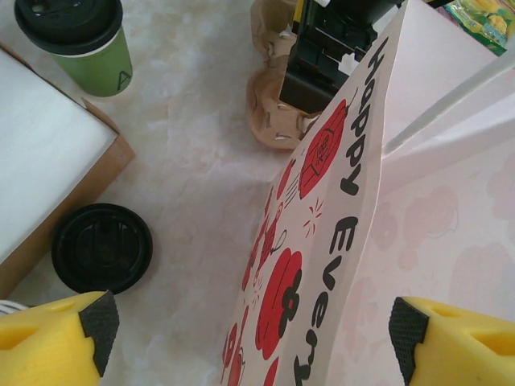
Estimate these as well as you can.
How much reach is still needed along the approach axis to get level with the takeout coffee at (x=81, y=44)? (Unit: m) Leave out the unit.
0.233
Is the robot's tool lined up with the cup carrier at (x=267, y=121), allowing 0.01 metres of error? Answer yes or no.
No.
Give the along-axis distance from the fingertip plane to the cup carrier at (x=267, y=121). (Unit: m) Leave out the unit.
0.323
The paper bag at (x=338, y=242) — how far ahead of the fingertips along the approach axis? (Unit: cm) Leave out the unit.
2.6
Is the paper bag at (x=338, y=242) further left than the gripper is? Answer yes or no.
No.
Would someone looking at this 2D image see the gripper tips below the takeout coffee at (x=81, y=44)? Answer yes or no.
Yes.
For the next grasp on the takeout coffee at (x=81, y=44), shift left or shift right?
left
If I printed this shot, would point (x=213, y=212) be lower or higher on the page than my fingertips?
Higher.
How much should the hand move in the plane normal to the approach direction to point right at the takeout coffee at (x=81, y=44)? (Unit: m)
left: 0.151 and up: 0.071
